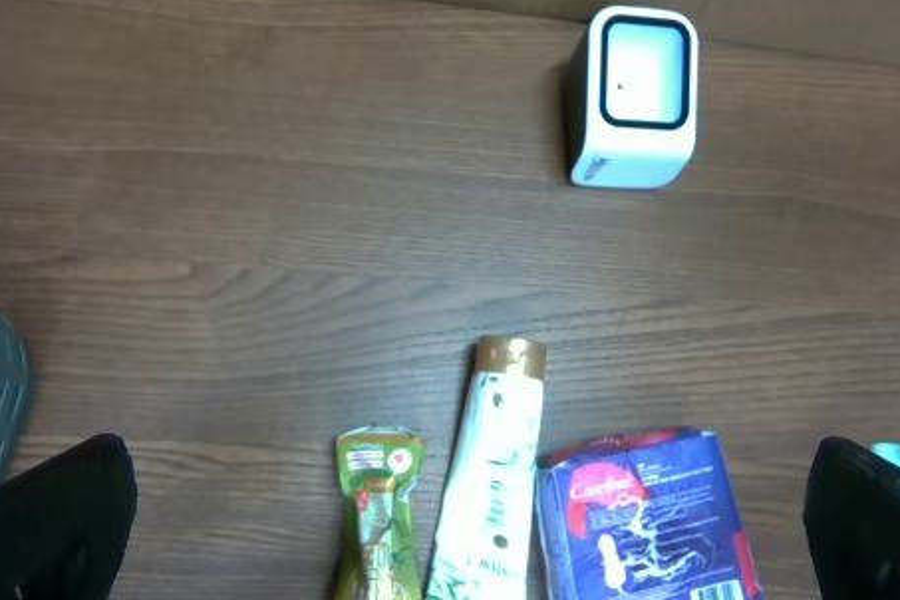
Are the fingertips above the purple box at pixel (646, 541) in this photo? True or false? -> True
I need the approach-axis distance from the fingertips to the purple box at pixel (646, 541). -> ~0.21 meters
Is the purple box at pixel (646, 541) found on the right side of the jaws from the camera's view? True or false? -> True
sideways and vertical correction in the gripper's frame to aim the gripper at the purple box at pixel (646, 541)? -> Right: 0.11 meters; down: 0.27 meters
